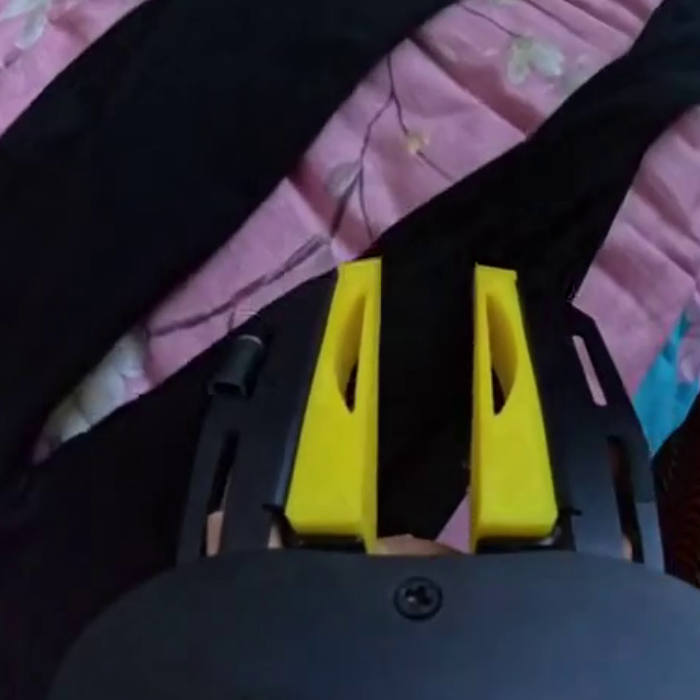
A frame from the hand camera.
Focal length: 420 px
The scene depth at pixel (221,288) is 20.5 cm.
In this image, the depth of pixel (73,363) is roughly 19.5 cm.
A string stretched from pixel (106,100) to pixel (221,288) would measure 14.3 cm.
Measured in 3D, the distance from pixel (73,363) to pixel (105,53) is 19.4 cm.
